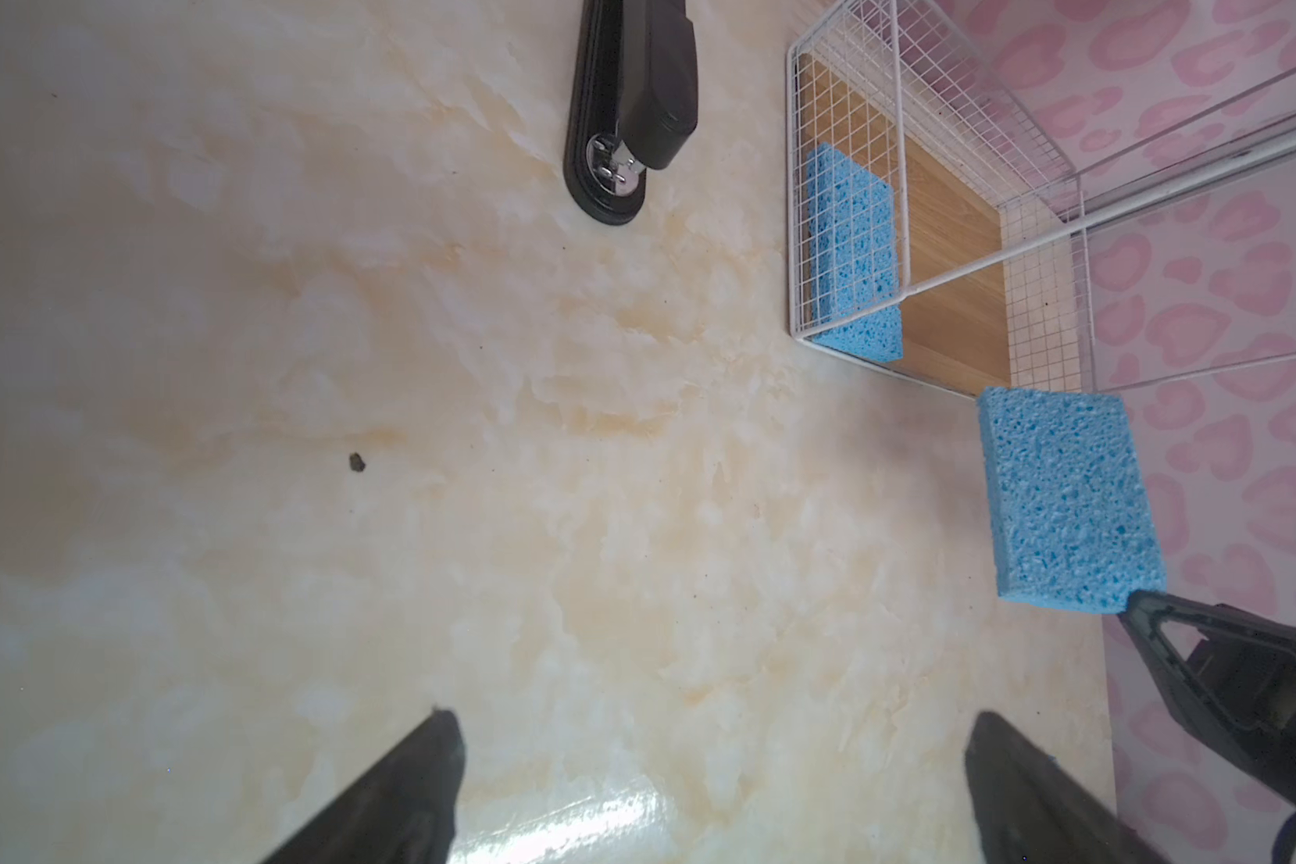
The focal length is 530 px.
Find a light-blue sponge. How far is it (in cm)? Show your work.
Location: (1070, 512)
Edges: (1061, 393), (1085, 611)
Apparent size = √((1085 - 1061)² + (611 - 393)²) = 219 px
Actual size ≈ 11.6 cm
Depth = focal length · actual size / apparent size = 530 · 11.6 / 219 = 28.1 cm
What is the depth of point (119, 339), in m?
0.155
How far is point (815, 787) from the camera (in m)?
0.308
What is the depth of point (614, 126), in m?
0.259
